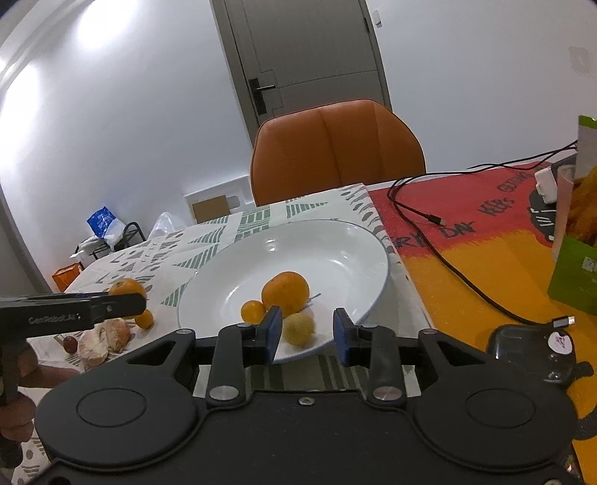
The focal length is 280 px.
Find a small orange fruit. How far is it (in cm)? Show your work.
Position in the image: (287, 290)
Endpoints: (265, 308), (306, 281)
Size in pixels = √((306 − 265)² + (308 − 281)²) = 49 px
Actual size ≈ 4.3 cm
Distance from the camera = focal length × actual size / size in pixels = 280 × 4.3 / 49 = 24.6 cm
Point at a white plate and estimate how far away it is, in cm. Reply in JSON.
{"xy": [340, 260], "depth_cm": 29.0}
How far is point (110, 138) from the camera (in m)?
1.465
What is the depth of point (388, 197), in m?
0.422
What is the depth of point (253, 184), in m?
0.677
